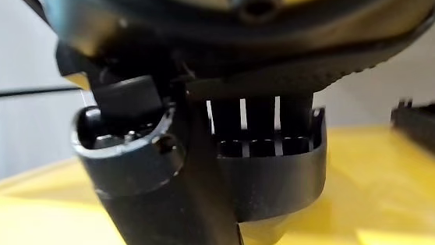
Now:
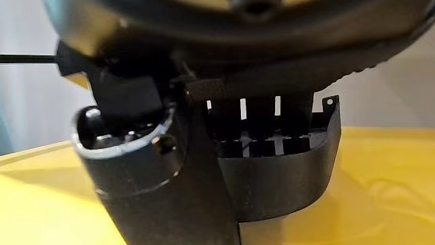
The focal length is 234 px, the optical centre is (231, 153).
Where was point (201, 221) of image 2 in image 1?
on the gripper
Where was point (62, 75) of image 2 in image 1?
on the gripper
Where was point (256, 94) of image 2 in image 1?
on the gripper
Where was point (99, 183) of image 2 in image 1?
on the gripper
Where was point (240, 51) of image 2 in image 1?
on the gripper
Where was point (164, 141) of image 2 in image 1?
on the gripper
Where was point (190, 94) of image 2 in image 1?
on the gripper
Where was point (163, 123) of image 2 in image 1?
on the gripper
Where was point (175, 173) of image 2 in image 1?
on the gripper
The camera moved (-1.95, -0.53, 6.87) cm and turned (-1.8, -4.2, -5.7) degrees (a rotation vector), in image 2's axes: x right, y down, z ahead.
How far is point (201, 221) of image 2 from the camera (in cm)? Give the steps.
In image 1: it moves with the camera, so can't triangulate
Depth ≈ 6.4 cm
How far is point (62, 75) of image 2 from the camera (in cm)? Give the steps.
In image 1: it moves with the camera, so can't triangulate
Depth ≈ 6.6 cm
